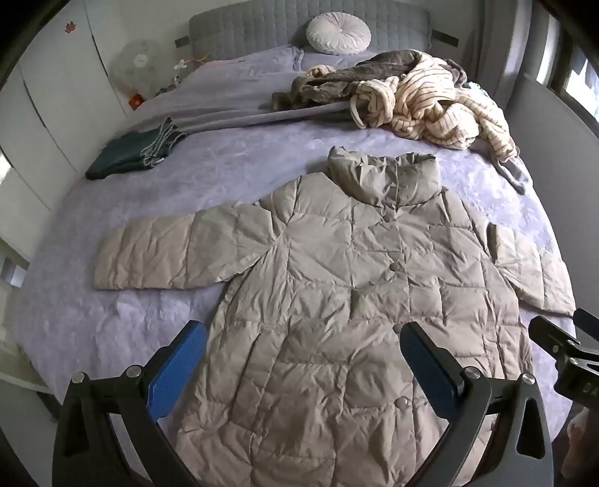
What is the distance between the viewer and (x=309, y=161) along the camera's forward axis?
0.490 m

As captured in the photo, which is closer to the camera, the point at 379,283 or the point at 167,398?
the point at 167,398

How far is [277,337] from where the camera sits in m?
0.289

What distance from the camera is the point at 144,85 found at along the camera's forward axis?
118.2 centimetres

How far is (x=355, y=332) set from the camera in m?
0.282

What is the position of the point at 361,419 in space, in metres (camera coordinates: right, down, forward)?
(0.072, 0.191, 0.216)

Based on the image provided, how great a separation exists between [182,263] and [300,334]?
0.228 meters

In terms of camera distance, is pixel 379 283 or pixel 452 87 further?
pixel 452 87

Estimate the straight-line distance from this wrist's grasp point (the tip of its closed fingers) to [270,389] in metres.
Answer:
0.181

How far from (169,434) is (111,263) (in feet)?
1.128

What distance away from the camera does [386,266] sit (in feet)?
1.105

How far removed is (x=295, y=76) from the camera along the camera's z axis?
0.739 meters

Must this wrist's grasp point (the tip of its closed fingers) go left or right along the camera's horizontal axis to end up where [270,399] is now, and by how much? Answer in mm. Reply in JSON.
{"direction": "left", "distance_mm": 36}

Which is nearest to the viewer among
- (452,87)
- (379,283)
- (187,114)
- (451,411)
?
(451,411)

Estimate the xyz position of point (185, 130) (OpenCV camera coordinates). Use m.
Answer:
(-0.374, -0.407, 0.612)

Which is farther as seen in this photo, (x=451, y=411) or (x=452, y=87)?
(x=452, y=87)

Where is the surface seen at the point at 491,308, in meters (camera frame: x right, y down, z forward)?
(0.307, 0.084, 0.273)

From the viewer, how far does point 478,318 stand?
27.0cm

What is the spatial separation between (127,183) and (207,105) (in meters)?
0.397

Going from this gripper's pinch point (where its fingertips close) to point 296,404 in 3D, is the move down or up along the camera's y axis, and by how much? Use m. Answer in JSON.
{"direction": "down", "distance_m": 0.141}

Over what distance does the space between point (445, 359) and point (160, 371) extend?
0.110 m

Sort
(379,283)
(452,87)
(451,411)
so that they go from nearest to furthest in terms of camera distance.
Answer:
1. (451,411)
2. (379,283)
3. (452,87)

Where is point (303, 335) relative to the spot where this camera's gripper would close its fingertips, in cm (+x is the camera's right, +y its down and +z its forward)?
(0.4, 6.7, 15.7)

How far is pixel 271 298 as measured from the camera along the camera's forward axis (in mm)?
318

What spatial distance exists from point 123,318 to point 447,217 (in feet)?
2.031

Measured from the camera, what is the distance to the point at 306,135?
54.9 cm

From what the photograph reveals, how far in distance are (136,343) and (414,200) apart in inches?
21.59
